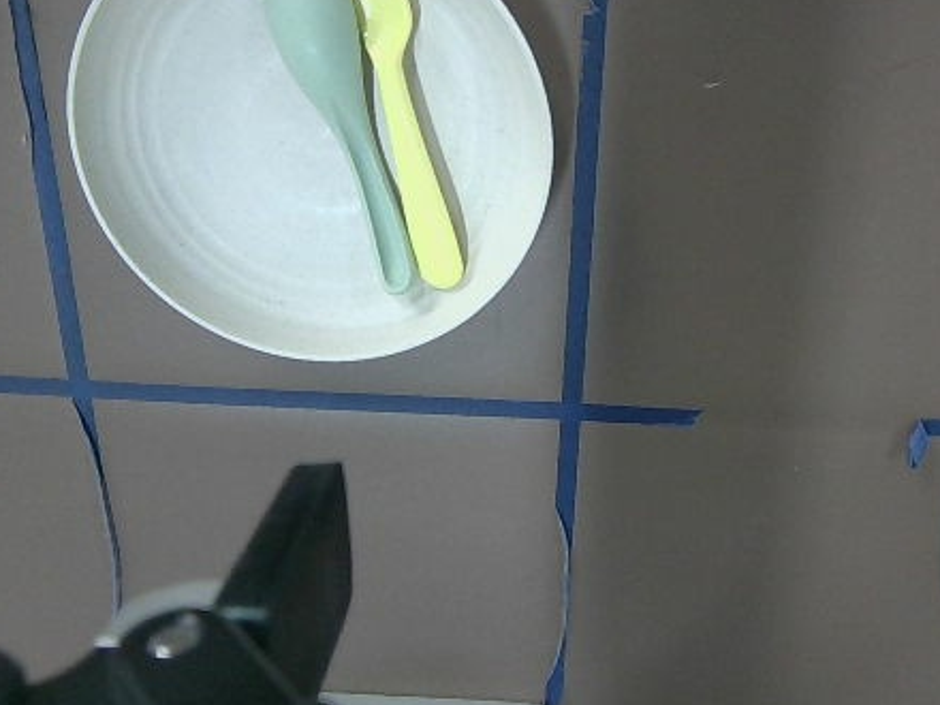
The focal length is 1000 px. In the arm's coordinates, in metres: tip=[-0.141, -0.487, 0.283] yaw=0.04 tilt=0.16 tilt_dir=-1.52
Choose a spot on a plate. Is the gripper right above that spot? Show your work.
Plate: pixel (216, 178)
Where the gripper would land: (612, 89)
Gap right in the picture ≈ -0.175 m
Gap up in the picture ≈ -0.037 m
Picture right, in the arm's axes = (cos(yaw), sin(yaw)) = (cos(0.04), sin(0.04)) = (0.999, 0.040)
Picture up, in the arm's axes = (-sin(yaw), cos(yaw)) = (-0.040, 0.999)
Move = gap right × picture right + gap up × picture up = -0.175 × (0.999, 0.040) + (-0.037) × (-0.040, 0.999) = (-0.173, -0.044) m
Goal = tip + move = (-0.141, -0.487) + (-0.173, -0.044) = (-0.314, -0.531) m
Length of the move = √((-0.173)² + (-0.044)²) = 0.179 m
Lined up (within 0.02 m)? 0.179 ≥ 0.02, so no
